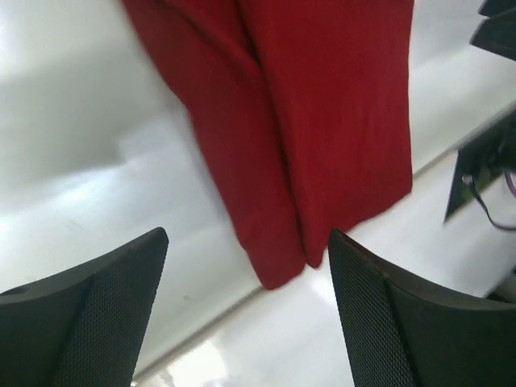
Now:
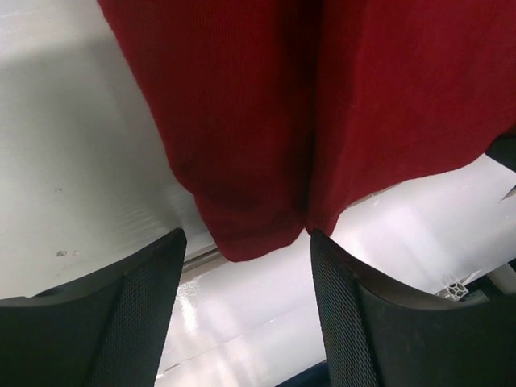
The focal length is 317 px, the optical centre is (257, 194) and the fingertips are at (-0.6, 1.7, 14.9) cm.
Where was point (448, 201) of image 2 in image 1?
[400, 232]
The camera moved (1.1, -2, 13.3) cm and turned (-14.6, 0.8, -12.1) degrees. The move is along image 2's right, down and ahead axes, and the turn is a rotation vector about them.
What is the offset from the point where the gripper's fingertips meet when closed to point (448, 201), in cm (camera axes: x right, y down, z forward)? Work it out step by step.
In image 1: (400, 232)
Lens distortion: small
Corrected for the turn = (400, 232) rotated by (14.6, -0.8, 12.1) degrees = (391, 180)
Disparity in x = 391 - 448 = -57 px
Pixels from centre = 391 - 257 = 134 px
Depth = (focal length · move right - pixels from centre · move ahead) / disparity = (317 · 1.1 - 134 · 13.3) / (-57) = (348.7 - 1782.2) / (-57) = -1433.5 / (-57) = 25.1 cm
Right of the camera ≈ 15.4 cm
Down from the camera ≈ 0.6 cm
From the fingertips = (right, down, depth) - fingertips = (15.4, 0.6, 25.1) - (-0.6, 1.7, 14.9) = (16.0, -1.1, 10.2) cm
Between the fingers? no
